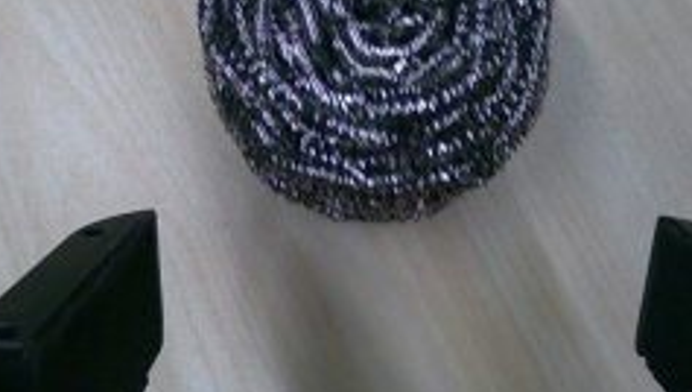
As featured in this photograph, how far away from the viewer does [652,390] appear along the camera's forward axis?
0.12 metres

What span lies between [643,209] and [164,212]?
98 mm

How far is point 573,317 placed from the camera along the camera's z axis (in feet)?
0.41

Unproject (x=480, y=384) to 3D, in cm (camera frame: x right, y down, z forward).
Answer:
(2.7, 3.7, 12.6)

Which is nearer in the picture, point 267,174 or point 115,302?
point 115,302

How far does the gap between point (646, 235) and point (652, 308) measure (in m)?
0.05

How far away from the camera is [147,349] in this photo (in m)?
0.09

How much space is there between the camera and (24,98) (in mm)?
137

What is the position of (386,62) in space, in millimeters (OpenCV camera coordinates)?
(6, -20, 95)

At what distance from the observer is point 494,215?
129mm

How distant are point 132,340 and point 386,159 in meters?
0.04

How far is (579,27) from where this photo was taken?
0.428 feet

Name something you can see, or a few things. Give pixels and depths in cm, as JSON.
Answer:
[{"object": "scouring ball", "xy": [378, 36], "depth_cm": 9.5}]

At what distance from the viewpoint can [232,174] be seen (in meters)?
0.13

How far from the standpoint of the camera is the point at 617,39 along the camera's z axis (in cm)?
13.0

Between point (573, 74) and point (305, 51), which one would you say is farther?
point (573, 74)

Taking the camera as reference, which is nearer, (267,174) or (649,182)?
(267,174)

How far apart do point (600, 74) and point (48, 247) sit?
12.0 cm
